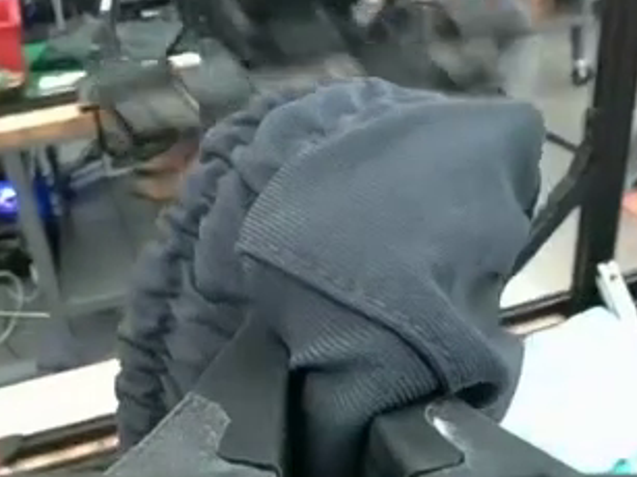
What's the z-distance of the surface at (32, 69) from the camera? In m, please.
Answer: Along the camera's viewing axis, the surface at (32, 69) is 2.080 m out.
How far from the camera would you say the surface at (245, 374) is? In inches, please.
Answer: The range from the camera to the surface at (245, 374) is 3.1 in.
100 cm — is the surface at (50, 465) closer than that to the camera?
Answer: yes
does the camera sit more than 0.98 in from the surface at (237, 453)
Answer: yes
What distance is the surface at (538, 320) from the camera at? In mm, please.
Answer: The estimated depth of the surface at (538, 320) from the camera is 881 mm.
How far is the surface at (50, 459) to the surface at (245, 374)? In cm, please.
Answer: The estimated distance from the surface at (245, 374) to the surface at (50, 459) is 76.4 cm.
